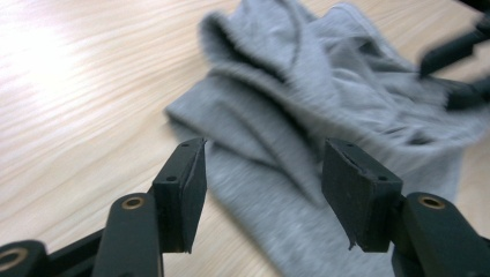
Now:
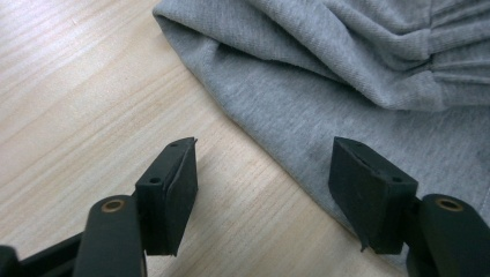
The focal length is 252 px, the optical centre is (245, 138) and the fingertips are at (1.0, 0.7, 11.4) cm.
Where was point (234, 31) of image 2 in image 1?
[226, 135]
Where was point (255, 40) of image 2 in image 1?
[242, 143]
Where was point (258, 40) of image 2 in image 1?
[244, 144]
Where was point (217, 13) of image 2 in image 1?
[216, 120]
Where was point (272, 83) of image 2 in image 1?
[251, 176]
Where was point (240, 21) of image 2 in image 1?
[232, 129]
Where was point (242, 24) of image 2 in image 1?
[233, 131]
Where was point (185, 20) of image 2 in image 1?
[190, 123]
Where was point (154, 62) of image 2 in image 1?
[159, 147]
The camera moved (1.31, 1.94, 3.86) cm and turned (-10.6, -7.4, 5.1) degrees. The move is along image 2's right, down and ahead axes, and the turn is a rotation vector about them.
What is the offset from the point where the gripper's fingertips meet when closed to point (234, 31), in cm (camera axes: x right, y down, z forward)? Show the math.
Same point in image 1: (226, 135)
Lens distortion: small
Without the rotation = (226, 135) rotated by (10.6, 7.4, -5.1) degrees = (256, 88)
Shift in y = 88 - 31 = 57 px
Pixels from centre = 88 - 138 = -50 px
Depth = (focal length × move down - pixels from centre × move ahead) / shift = (252 × 1.94 - (-50) × 3.86) / 57 = (488.88 - (-193)) / 57 = 681.88 / 57 = 12.0 cm
Right of the camera = (x - centre x) × depth / focal length = (234 - 245) × 12.0 / 252 = -0.5 cm
Down from the camera = (y - centre y) × depth / focal length = (31 - 138) × 12.0 / 252 = -5.1 cm
From the fingertips = (right, down, depth) - fingertips = (-0.5, -5.1, 12.0) - (1.0, 0.7, 11.4) = (-1.5, -5.8, 0.6) cm
Would closing now pinch that exact spot? no
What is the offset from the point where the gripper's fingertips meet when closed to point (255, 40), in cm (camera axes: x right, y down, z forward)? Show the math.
Same point in image 1: (242, 143)
Lens distortion: small
Without the rotation = (242, 143) rotated by (10.6, 7.4, -5.1) degrees = (273, 95)
Shift in y = 95 - 40 = 55 px
Pixels from centre = 95 - 138 = -43 px
Depth = (focal length × move down - pixels from centre × move ahead) / shift = (252 × 1.94 - (-43) × 3.86) / 55 = (488.88 - (-165.98)) / 55 = 654.86 / 55 = 11.9 cm
Right of the camera = (x - centre x) × depth / focal length = (255 - 245) × 11.9 / 252 = 0.5 cm
Down from the camera = (y - centre y) × depth / focal length = (40 - 138) × 11.9 / 252 = -4.6 cm
From the fingertips = (right, down, depth) - fingertips = (0.5, -4.6, 11.9) - (1.0, 0.7, 11.4) = (-0.5, -5.3, 0.5) cm
Would closing now pinch that exact spot? no
